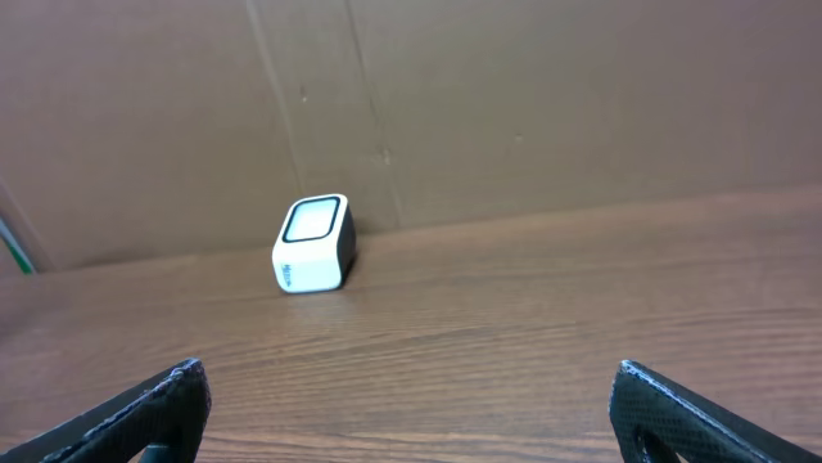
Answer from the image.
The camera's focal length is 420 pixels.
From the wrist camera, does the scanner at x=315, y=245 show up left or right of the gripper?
left
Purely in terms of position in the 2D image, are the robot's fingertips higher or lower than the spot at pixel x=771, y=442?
higher
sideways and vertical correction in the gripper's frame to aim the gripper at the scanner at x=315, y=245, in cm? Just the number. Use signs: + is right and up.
-11.8, -16.5
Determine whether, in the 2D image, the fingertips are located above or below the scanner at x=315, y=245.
below
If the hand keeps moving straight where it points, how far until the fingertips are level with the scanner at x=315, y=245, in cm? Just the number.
39.8
